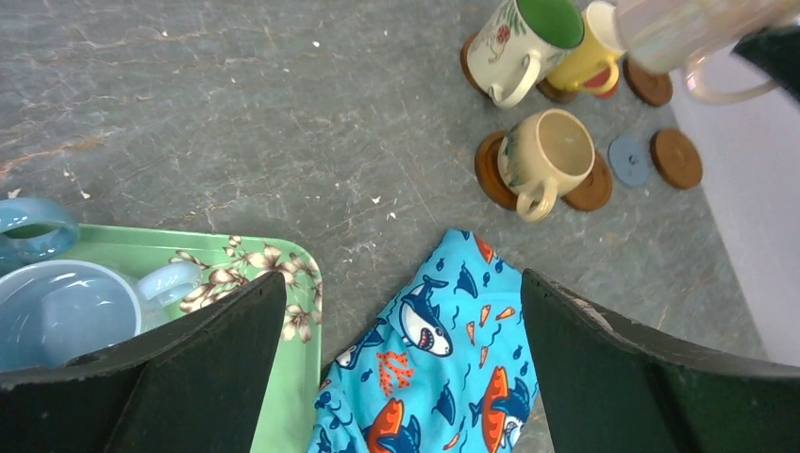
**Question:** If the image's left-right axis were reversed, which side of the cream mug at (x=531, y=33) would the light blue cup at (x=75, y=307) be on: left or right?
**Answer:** right

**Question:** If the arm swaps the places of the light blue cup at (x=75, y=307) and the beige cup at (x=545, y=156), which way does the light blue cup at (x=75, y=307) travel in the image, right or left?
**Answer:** right

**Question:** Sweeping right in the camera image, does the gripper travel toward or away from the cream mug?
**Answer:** toward

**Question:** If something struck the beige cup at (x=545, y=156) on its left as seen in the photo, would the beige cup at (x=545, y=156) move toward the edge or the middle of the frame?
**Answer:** the edge

